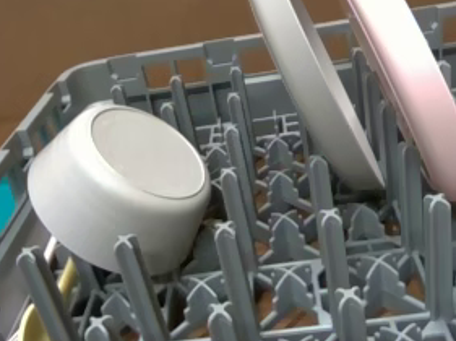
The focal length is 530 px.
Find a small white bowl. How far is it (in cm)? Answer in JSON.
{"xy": [117, 176], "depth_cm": 29.6}
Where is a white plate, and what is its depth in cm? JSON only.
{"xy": [315, 88], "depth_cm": 27.4}
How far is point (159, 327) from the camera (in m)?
0.291
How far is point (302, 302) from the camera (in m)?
0.313
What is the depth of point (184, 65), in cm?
50.6
